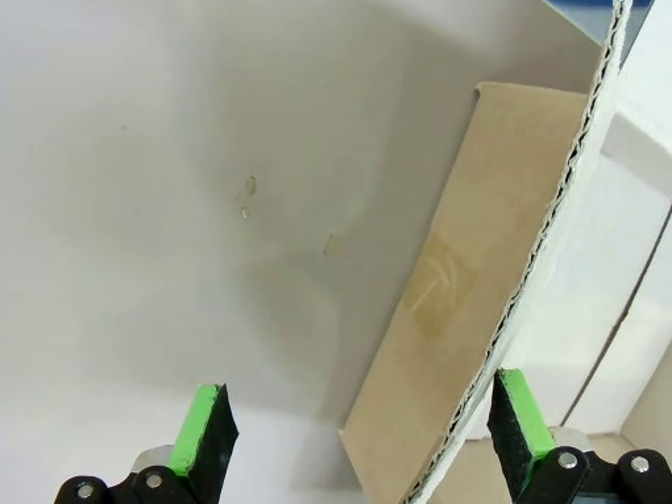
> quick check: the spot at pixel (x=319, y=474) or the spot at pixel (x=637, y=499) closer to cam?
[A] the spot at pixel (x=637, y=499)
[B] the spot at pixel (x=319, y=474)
[A]
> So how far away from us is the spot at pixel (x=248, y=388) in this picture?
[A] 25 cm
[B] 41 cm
[A]
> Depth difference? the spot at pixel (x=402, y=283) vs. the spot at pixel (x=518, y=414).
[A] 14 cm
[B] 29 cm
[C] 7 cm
[A]
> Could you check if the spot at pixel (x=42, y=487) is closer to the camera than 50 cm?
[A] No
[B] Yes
[B]
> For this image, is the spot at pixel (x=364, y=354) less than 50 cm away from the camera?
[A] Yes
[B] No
[A]
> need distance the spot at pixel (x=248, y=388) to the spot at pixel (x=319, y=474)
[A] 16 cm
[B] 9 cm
[B]
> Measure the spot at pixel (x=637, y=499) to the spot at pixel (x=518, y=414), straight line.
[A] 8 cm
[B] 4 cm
[B]
